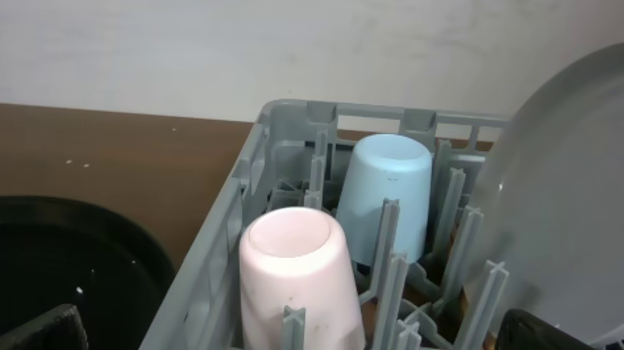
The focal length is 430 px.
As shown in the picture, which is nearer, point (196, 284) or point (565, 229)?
point (196, 284)

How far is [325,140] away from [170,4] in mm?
314

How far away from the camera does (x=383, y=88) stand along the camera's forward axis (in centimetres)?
60.4

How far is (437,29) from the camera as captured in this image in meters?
0.560

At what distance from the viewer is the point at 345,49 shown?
57.9 cm

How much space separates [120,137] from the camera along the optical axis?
566mm

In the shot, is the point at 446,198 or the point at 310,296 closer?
the point at 310,296

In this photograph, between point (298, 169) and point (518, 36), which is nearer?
point (298, 169)

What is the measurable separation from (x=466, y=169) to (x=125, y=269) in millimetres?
312

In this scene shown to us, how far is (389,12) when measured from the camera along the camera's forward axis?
55.2cm

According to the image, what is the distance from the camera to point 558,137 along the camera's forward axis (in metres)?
0.302

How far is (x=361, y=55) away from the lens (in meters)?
0.582

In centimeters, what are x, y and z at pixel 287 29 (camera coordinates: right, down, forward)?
(-3.4, -19.5, 57.0)

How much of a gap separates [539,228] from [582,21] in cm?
38.5

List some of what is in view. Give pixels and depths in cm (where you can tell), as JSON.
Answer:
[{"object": "grey plate", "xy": [603, 200], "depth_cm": 25.4}, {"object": "dishwasher rack", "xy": [262, 162]}, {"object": "blue cup", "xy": [389, 169], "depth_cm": 31.0}, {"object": "pink cup", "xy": [299, 292], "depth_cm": 21.4}]

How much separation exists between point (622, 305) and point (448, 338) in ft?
0.386

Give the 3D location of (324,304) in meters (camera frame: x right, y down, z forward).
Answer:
(0.006, 0.067, 0.223)

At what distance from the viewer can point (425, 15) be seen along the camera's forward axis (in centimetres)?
55.2
